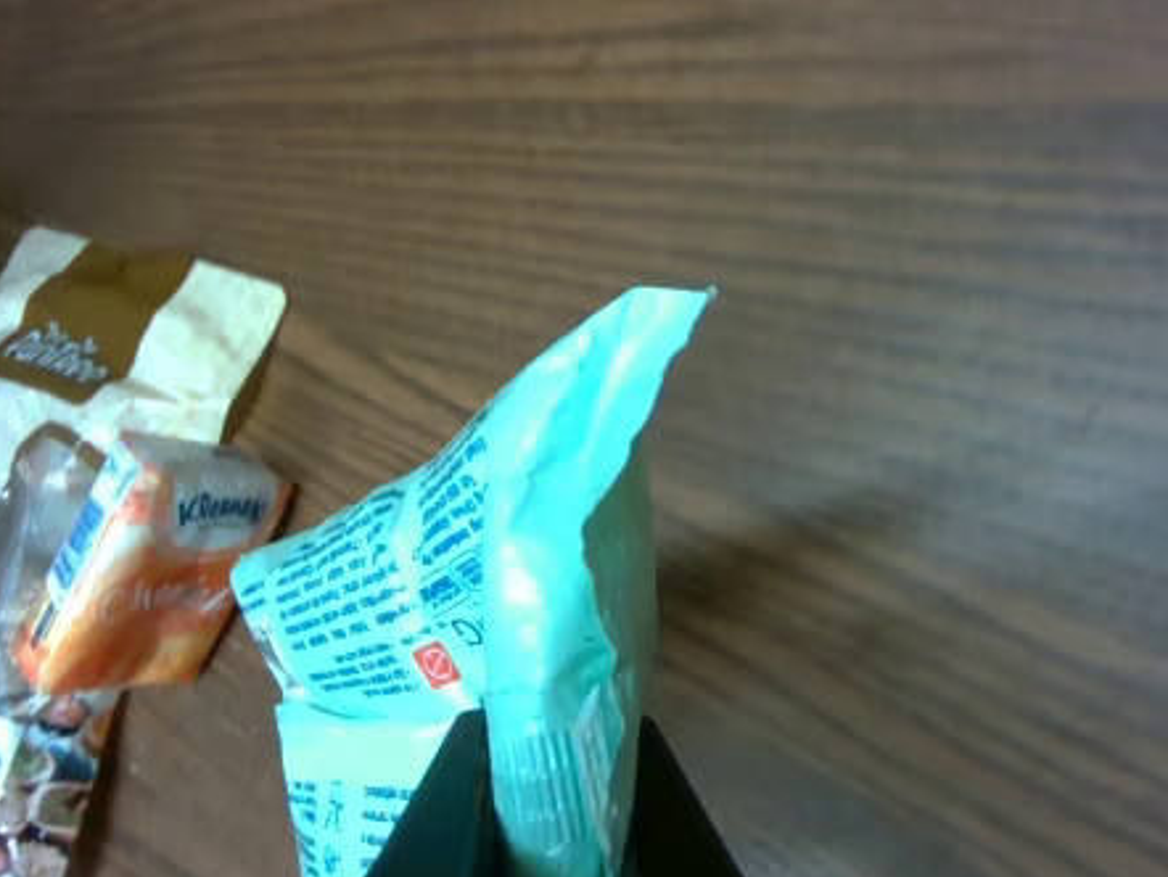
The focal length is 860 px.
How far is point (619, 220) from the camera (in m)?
0.234
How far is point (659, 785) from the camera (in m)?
0.074
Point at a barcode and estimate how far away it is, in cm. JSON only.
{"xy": [77, 548], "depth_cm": 23.0}
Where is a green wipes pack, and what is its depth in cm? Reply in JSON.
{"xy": [458, 600], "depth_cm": 9.8}
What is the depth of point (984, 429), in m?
0.185
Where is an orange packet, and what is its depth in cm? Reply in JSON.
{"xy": [183, 508], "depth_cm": 23.4}
